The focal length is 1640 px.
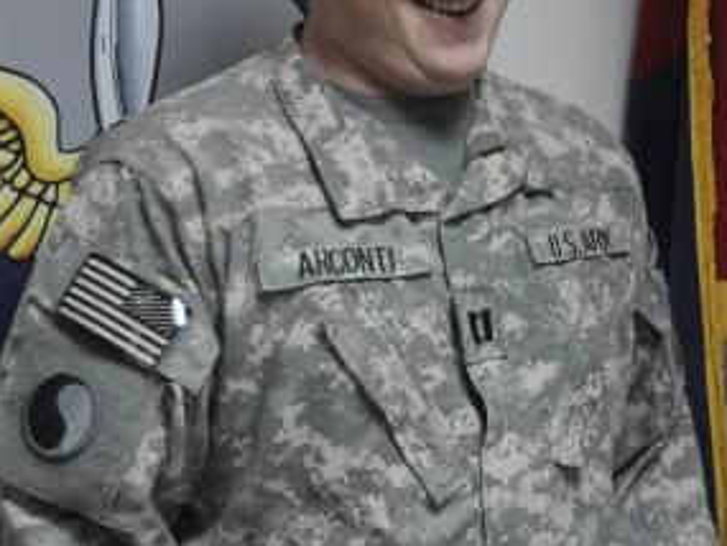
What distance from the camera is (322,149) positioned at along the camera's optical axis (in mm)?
1483

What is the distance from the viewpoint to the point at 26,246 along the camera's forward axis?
1.67 meters

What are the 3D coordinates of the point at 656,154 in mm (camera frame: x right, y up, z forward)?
(367, 149, 2033)

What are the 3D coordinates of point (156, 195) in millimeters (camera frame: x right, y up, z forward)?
(-170, 65, 1405)

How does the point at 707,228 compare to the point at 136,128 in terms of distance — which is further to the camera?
the point at 707,228

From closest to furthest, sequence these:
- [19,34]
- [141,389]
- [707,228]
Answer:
[141,389] → [19,34] → [707,228]

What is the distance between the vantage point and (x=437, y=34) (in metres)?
1.51

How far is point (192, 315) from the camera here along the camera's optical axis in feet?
4.54

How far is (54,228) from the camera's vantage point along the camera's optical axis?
143cm

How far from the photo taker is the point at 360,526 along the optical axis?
1.41 m

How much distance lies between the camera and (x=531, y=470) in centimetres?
146

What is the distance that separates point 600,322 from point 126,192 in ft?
1.50

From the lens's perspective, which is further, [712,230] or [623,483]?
[712,230]

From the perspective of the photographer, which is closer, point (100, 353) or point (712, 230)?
point (100, 353)

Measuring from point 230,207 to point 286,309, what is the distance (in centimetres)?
10

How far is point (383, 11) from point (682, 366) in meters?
0.58

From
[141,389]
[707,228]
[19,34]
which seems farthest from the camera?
[707,228]

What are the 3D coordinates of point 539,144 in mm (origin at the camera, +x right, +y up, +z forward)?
(173, 127, 1604)

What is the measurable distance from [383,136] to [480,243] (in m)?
0.13

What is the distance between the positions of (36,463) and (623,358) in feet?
1.84

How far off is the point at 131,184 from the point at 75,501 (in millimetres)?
264

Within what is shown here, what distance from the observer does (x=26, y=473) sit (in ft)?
4.49

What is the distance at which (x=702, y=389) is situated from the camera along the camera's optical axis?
199 centimetres
